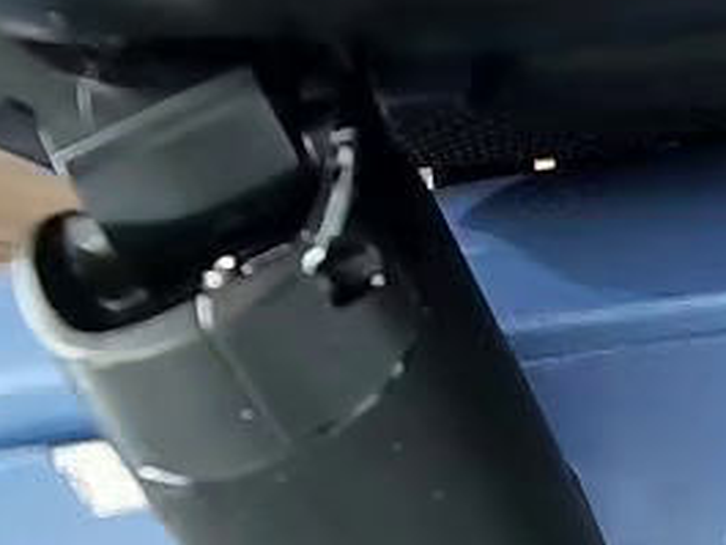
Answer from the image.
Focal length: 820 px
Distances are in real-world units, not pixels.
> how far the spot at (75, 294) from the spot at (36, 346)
approximately 31 millimetres
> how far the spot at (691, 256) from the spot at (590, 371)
approximately 16 millimetres
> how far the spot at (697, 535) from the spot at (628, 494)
approximately 14 millimetres
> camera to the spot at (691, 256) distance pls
approximately 83 millimetres
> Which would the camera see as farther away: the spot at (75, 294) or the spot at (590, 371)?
the spot at (590, 371)
